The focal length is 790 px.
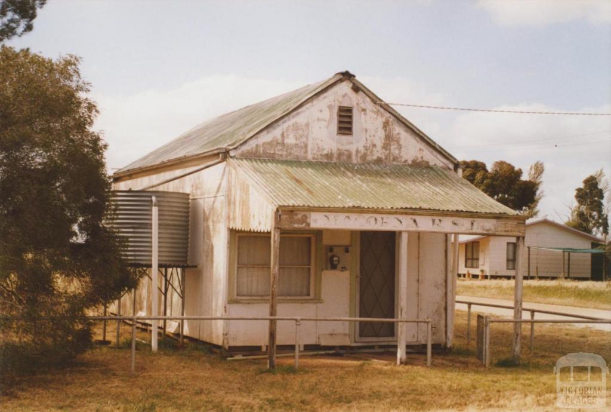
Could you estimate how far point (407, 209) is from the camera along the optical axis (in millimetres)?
13109

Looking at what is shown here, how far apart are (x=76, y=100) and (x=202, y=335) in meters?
5.35

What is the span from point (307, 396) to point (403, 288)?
11.1ft

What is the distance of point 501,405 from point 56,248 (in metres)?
6.46

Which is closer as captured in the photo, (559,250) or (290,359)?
(290,359)

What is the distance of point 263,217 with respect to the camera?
1273 cm

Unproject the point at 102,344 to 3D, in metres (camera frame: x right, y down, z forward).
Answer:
(-3.92, 2.68, 15.30)

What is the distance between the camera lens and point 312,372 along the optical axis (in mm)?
12328

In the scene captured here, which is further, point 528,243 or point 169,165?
point 528,243

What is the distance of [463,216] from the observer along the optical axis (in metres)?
13.6

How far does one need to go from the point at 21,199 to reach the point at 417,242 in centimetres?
780

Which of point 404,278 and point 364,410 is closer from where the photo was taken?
point 364,410

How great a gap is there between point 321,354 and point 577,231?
33.4 m

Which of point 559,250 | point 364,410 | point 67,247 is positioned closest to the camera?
point 364,410

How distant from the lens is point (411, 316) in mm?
15422

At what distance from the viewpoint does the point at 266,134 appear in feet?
48.4

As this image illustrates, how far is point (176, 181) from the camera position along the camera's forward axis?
17.0m

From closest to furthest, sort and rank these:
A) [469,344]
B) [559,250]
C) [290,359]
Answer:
1. [290,359]
2. [469,344]
3. [559,250]

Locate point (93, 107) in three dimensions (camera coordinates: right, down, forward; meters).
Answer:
(-3.22, -1.50, 12.09)

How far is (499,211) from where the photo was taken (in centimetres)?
1398

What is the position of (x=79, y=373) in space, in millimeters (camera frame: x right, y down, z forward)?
(-3373, 2500, 11852)

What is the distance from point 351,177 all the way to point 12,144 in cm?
617

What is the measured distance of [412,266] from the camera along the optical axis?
15.6m
